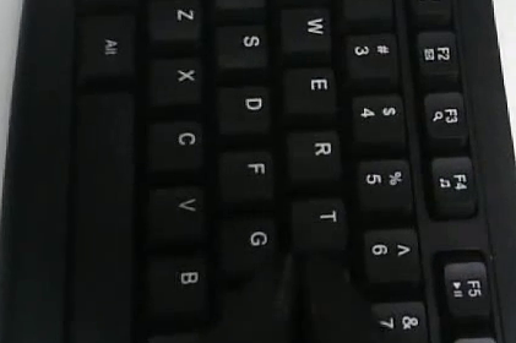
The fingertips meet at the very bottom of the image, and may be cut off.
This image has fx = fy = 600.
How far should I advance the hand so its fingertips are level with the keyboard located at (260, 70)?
Projected onto the approach axis, the distance from the fingertips to the keyboard located at (260, 70) comes to 7 centimetres.
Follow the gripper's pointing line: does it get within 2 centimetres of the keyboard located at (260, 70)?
No.
